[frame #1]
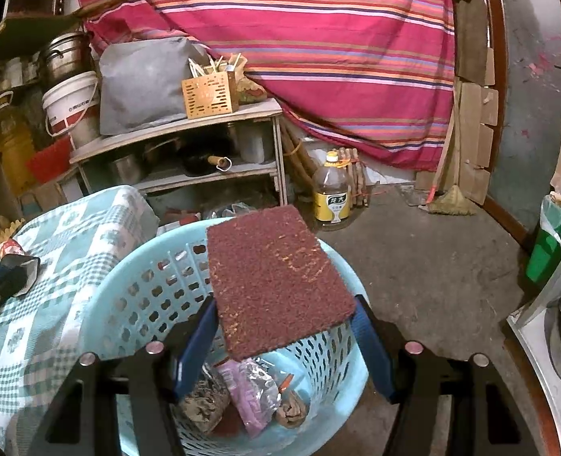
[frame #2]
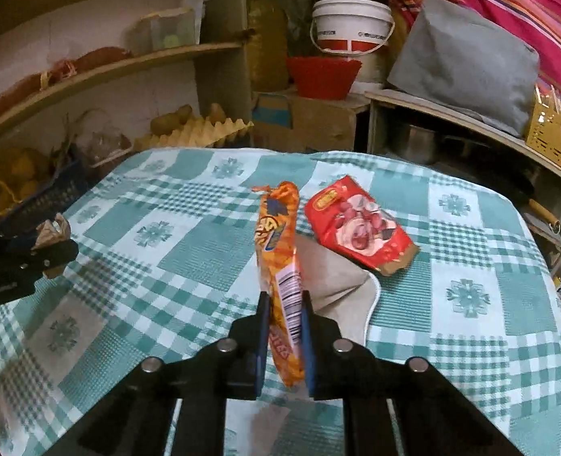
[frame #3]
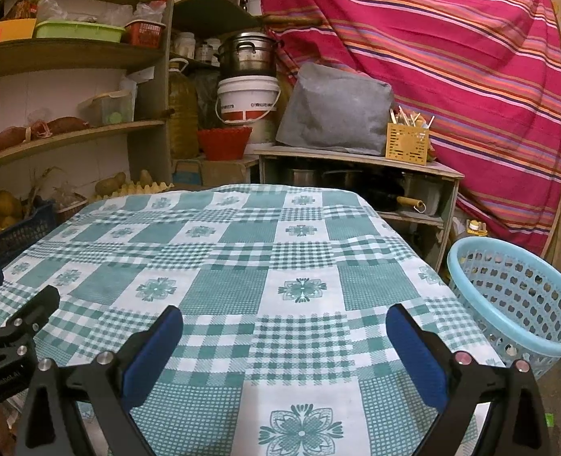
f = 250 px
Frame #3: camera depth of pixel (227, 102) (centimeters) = 102.2
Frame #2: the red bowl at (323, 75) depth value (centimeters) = 58.8
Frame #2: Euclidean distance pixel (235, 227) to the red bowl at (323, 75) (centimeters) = 56.4
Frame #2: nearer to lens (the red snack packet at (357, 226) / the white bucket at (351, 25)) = red snack packet
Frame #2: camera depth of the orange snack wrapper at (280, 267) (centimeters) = 11.7
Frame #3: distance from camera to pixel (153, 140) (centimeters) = 86.8
